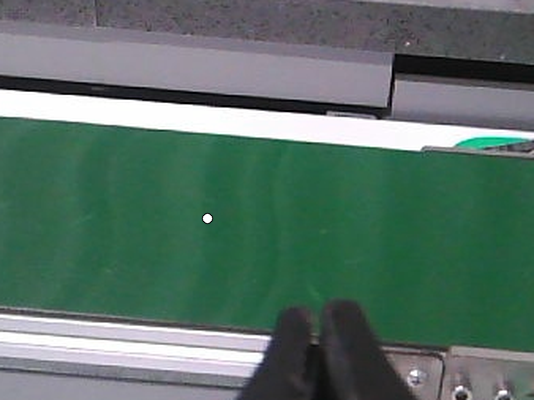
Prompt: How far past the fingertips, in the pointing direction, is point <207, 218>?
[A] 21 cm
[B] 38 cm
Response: [A]

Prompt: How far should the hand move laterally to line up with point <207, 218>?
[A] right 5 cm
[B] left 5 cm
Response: [B]

